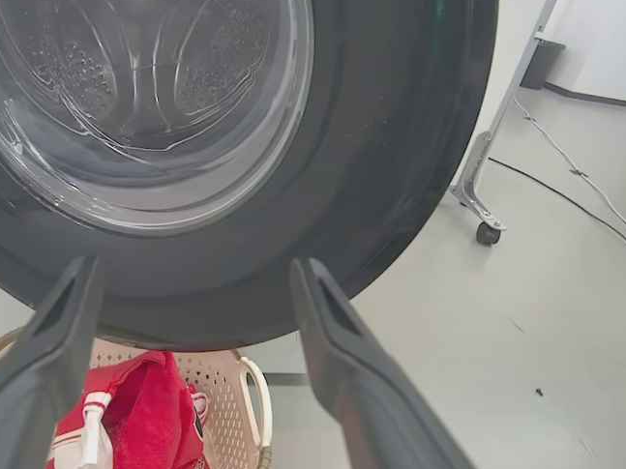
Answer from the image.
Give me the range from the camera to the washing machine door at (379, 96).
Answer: 27.6 cm or so.
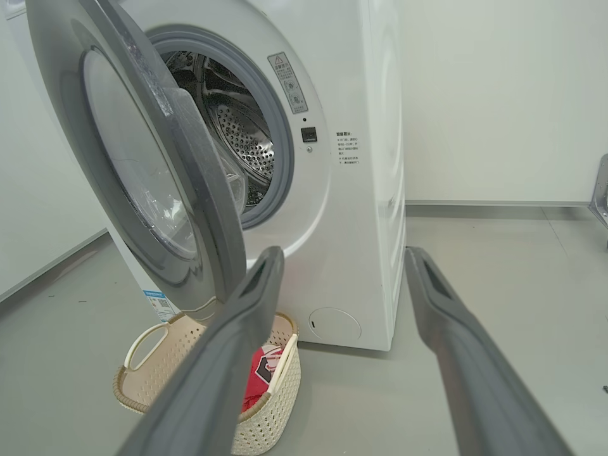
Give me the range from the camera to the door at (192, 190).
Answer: 27.3 cm or so.
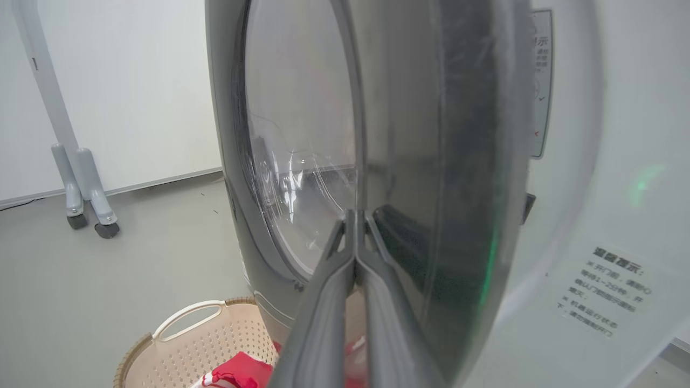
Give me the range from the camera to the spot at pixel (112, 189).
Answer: 84.6 cm or so.
